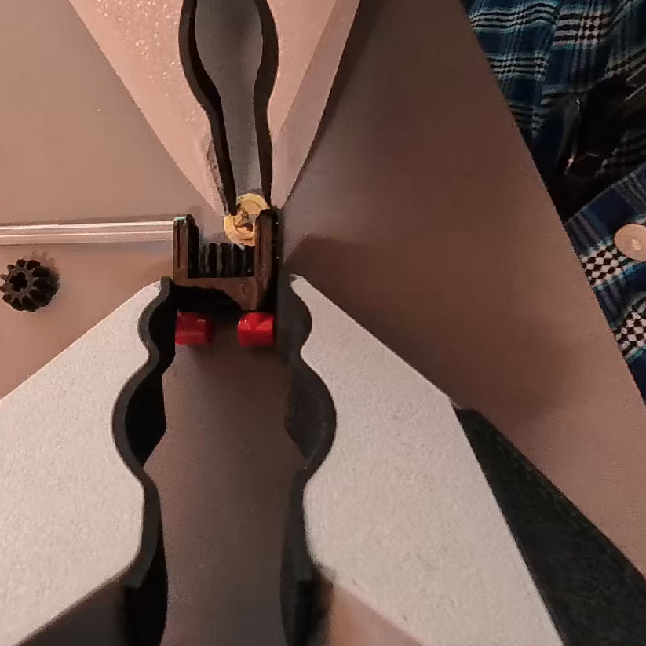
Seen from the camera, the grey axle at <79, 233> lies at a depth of sixteen centimetres.
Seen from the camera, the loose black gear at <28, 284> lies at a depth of fifteen centimetres.
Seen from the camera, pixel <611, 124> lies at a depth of seventeen centimetres.
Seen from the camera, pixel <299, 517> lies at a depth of eight centimetres.
